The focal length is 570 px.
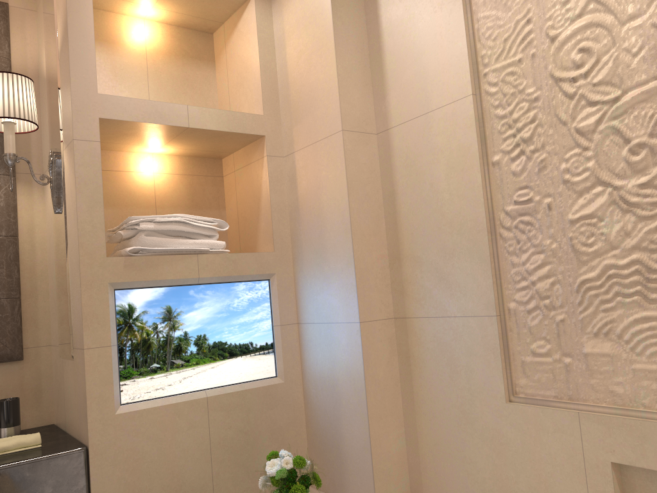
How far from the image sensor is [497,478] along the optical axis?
5.26 feet

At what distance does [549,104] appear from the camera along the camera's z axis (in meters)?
1.48

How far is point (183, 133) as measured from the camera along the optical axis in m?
2.05

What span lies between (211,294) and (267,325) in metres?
0.25

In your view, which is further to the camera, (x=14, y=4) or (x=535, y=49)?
(x=14, y=4)

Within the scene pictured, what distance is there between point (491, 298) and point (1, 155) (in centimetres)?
175

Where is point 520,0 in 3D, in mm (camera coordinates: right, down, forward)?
(519, -667, 1542)

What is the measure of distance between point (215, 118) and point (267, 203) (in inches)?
14.2

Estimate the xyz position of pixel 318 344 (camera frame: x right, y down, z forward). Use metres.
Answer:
(-0.04, 0.35, 2.04)

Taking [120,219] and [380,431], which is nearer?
[380,431]

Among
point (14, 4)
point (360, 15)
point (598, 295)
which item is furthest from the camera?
point (14, 4)

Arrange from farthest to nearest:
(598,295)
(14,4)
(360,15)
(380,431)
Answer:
(14,4), (360,15), (380,431), (598,295)

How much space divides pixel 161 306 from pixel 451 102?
1.12m

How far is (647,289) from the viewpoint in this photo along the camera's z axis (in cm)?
129

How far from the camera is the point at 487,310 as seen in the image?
162cm

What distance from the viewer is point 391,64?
75.4 inches

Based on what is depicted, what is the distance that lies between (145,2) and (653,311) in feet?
6.65

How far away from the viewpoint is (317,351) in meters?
2.04

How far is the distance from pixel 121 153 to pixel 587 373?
5.85 ft

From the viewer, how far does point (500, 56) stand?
160 centimetres

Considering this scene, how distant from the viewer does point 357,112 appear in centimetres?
194

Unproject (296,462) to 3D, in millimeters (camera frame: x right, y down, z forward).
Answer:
(-96, 655, 1727)
